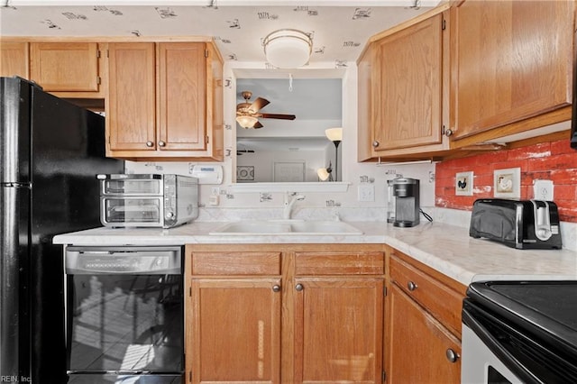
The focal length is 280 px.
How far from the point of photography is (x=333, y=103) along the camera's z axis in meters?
4.07

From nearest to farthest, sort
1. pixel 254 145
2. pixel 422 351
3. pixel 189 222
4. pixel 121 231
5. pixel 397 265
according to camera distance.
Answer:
pixel 422 351, pixel 397 265, pixel 121 231, pixel 189 222, pixel 254 145

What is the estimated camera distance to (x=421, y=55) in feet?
4.96

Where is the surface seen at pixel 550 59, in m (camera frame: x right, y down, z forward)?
(0.79, -0.40, 0.83)

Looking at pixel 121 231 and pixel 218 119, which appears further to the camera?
pixel 218 119

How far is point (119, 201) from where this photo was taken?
5.33 feet

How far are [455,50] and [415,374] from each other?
147 centimetres

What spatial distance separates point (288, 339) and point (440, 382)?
0.70 metres

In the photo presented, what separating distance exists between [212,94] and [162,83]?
308 mm

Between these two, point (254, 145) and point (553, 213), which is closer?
point (553, 213)

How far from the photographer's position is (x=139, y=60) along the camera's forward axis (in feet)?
5.63

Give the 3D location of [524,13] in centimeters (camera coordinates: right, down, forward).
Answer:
(79, -60, 93)

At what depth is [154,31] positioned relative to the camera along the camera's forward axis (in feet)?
5.47

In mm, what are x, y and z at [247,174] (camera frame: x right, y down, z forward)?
(-1012, -434, 6816)

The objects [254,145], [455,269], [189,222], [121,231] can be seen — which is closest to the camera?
[455,269]

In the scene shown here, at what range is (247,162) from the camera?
22.5 ft

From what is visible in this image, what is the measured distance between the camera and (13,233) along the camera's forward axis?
124 centimetres

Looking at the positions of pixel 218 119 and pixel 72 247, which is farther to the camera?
pixel 218 119

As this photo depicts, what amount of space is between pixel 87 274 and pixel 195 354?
67cm

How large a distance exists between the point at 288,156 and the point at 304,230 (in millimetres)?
4923

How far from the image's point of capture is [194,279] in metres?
1.40

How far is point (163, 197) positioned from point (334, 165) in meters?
4.95

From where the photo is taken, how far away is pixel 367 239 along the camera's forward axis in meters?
1.41
